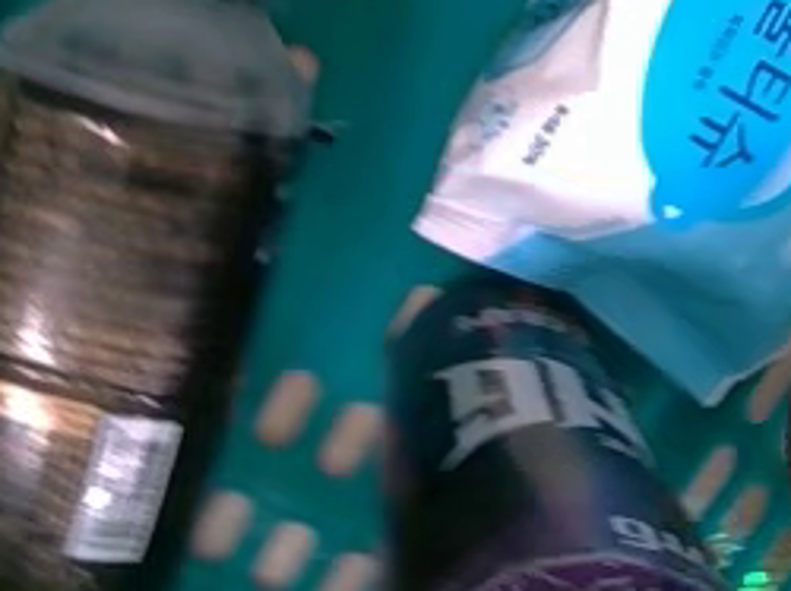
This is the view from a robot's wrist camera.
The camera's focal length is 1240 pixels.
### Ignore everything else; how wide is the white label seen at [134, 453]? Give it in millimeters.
Probably around 16 millimetres.

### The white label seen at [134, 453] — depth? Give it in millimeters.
Somewhere near 243 millimetres.

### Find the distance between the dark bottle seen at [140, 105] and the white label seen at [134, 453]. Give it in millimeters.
Roughly 69 millimetres.

